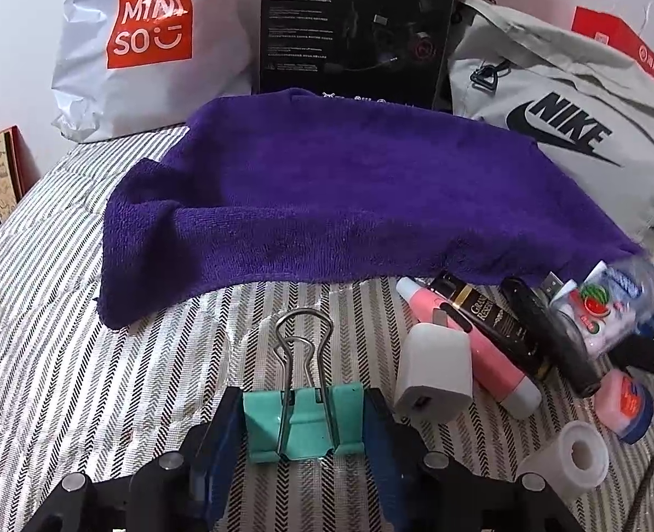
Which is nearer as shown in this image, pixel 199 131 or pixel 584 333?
pixel 584 333

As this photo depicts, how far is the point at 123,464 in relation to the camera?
0.091 metres

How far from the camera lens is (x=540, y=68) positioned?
0.292m

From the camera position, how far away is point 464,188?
0.840 feet

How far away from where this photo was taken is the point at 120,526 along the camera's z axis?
50 millimetres

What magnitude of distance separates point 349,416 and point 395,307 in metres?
0.068

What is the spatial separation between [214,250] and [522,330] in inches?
6.11

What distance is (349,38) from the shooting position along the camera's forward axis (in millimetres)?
314

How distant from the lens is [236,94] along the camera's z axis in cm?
34.3

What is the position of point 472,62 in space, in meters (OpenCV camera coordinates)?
(0.183, -0.258, 0.335)

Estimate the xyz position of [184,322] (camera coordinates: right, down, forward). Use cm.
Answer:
(-6.5, 2.5, 14.4)

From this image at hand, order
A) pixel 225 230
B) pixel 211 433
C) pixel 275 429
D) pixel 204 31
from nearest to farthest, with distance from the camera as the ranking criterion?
pixel 211 433 → pixel 275 429 → pixel 225 230 → pixel 204 31

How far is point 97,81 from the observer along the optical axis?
0.246 meters

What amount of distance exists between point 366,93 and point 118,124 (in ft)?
0.919

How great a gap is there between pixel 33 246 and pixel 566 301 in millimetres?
342

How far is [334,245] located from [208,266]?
0.060 metres

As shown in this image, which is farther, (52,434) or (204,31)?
(204,31)

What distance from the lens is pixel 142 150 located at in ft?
0.926

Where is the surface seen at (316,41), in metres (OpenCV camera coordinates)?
(-0.006, -0.253, 0.317)

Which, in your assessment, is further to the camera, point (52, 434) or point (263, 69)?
point (263, 69)

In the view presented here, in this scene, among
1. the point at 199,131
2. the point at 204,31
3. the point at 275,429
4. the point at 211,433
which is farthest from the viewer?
the point at 204,31

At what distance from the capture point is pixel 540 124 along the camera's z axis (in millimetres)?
297

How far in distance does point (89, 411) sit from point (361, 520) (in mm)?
116
